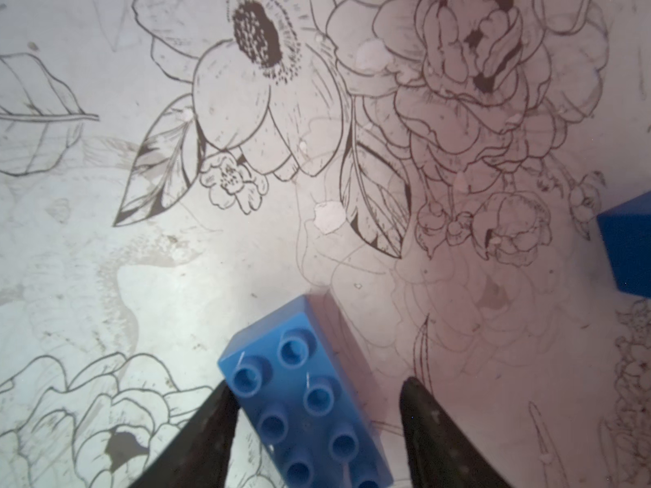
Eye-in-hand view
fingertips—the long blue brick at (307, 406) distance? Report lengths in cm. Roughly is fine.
about 2 cm
